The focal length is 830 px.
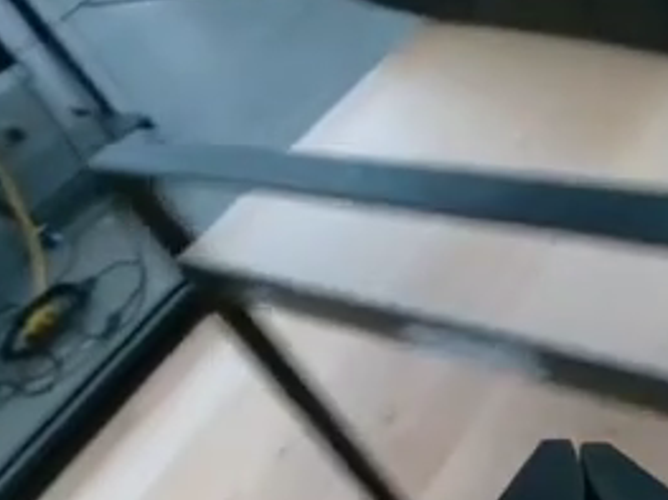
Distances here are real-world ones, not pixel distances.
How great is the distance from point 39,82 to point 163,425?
128.01 inches

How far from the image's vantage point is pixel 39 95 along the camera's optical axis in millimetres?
3434

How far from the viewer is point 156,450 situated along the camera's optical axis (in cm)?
42.4

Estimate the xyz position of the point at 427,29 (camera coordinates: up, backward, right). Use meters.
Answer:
(0.070, -0.268, 0.031)

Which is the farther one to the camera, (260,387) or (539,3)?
(260,387)

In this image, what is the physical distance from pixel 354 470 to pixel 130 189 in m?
0.129

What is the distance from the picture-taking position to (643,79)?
0.633ft

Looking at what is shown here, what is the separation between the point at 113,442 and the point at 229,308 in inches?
9.32

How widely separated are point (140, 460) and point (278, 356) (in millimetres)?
198

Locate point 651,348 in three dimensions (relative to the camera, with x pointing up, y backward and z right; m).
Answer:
(-0.017, -0.138, 0.056)

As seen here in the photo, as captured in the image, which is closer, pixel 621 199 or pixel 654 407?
pixel 621 199

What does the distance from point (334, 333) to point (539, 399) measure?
12.9cm

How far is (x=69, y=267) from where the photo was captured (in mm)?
2785

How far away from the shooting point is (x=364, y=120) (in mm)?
243

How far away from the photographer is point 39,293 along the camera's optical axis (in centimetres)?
272.9

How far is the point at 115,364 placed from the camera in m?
0.474

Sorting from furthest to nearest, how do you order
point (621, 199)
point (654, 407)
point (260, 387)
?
1. point (260, 387)
2. point (654, 407)
3. point (621, 199)

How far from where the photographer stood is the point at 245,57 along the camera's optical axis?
11.011 ft

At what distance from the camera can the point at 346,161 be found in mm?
153

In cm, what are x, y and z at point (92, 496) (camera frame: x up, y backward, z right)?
(-12.0, -41.9, -11.4)

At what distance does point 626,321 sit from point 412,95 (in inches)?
4.56

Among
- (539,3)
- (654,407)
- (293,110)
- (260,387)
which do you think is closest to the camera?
(654,407)

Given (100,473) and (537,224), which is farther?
(100,473)
